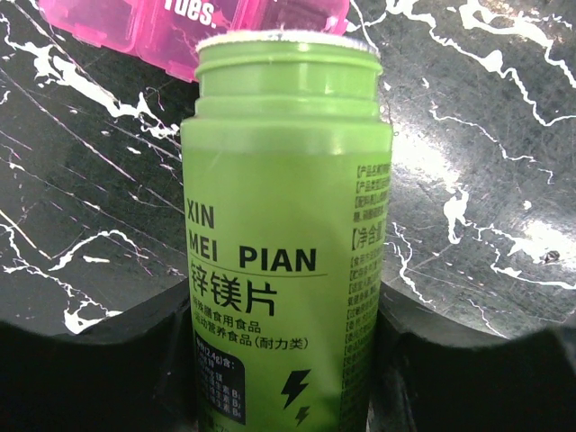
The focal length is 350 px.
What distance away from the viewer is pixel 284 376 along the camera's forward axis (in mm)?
74

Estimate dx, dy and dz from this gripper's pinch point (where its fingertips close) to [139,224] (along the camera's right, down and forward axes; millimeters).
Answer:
(-61, -17, -4)

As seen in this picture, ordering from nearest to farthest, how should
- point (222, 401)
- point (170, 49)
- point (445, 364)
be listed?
point (445, 364) → point (222, 401) → point (170, 49)

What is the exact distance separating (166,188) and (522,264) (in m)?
0.16

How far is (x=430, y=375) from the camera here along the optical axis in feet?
0.20

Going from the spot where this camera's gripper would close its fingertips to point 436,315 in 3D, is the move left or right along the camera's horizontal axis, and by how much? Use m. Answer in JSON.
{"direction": "right", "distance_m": 0.038}

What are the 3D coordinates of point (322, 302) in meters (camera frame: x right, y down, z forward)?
(0.007, 0.017, 0.071)

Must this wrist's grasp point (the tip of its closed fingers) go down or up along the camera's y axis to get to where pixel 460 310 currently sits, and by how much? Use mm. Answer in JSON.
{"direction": "down", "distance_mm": 23}

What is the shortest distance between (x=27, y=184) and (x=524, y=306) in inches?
8.72

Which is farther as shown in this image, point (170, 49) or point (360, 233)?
point (170, 49)

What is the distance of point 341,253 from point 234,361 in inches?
1.32

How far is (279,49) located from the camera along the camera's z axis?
6.1 cm

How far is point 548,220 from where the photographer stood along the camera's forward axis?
5.78 inches

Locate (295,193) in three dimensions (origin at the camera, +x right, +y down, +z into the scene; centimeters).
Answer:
(0.1, -0.5, 6.4)

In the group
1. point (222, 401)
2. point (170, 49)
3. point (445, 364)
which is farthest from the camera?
point (170, 49)

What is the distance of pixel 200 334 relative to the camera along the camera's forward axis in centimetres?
8.3

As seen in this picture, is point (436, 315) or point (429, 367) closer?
point (429, 367)

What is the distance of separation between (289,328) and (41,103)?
129 millimetres

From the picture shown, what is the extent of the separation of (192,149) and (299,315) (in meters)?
0.04

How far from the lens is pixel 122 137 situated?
135 millimetres

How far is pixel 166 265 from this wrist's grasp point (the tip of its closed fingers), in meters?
0.05

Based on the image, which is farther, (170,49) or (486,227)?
(486,227)

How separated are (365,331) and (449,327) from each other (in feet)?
0.06

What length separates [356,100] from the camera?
6.8 cm

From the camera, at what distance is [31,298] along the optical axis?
156 mm

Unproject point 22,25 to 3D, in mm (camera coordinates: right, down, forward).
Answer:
(-94, -68, 122)

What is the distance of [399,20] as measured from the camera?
123mm
